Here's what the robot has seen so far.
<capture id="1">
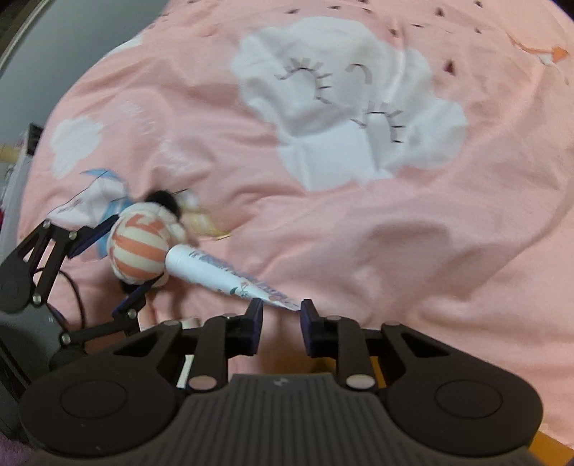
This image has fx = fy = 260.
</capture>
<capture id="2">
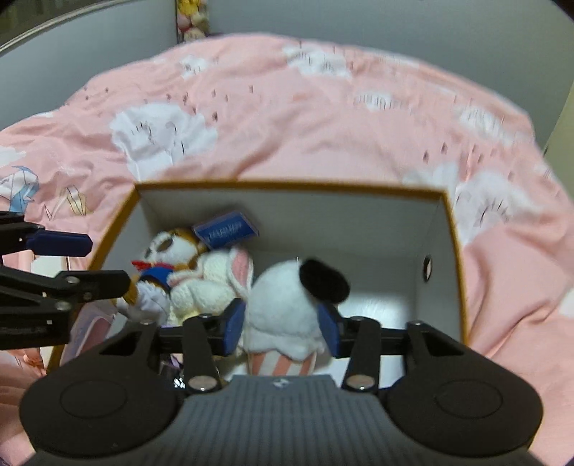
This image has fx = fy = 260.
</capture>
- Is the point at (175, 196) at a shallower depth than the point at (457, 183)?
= yes
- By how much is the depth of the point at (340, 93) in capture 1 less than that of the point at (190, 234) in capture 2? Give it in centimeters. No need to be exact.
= 6
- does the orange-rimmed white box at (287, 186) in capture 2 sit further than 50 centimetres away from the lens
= no
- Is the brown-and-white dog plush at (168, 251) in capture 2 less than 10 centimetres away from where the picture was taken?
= no
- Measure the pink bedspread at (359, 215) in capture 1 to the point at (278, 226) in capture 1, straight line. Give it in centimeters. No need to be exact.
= 7
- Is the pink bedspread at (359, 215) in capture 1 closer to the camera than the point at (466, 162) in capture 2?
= yes
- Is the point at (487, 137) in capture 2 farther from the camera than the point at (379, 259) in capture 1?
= yes
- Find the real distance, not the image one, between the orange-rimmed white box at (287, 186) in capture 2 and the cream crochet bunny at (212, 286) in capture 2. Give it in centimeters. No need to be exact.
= 10
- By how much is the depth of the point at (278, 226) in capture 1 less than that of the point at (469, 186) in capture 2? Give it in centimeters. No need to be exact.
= 11
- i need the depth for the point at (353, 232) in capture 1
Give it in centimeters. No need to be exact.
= 19
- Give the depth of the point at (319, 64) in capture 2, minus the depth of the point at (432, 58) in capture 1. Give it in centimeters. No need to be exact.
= 52
